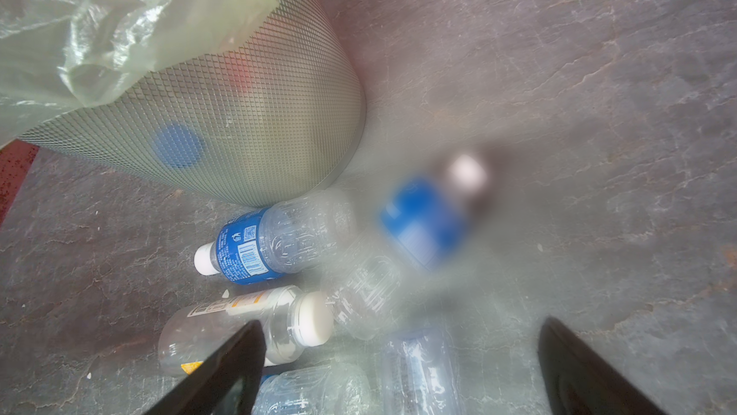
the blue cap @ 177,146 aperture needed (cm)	3.6
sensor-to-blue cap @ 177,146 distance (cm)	20.7
